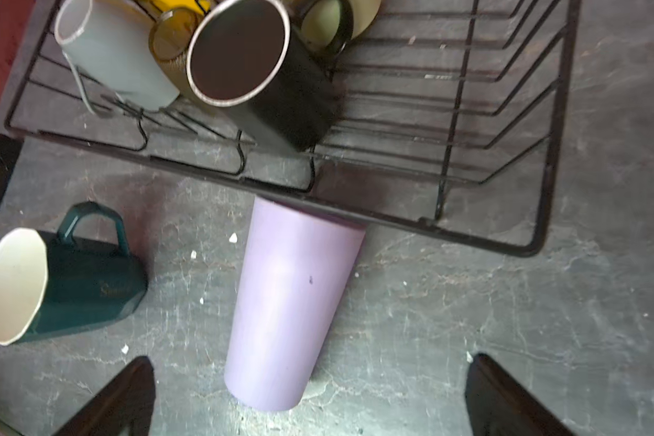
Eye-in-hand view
### How far left/right must the TCP travel to sit in line with the black mug at (x=257, y=73)?
Maybe 0.032 m to the left.

### In a straight line, how far is the lilac tumbler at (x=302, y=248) from the fingertips?
0.135 m, roughly.

### In the end effector frame, what up/down move lines me up with the black mug at (x=257, y=73)?
0.043 m up in the tool frame.

### left or right for the teal mug at (x=57, y=283)
Left, I think.

### What's the approach-axis offset to the teal mug at (x=57, y=283) from the fingertips?
Close to 0.147 m.

### What is the depth gap between the gripper fingertips and the black mug at (x=257, y=73), along the approach direction only?
Around 0.165 m to go.

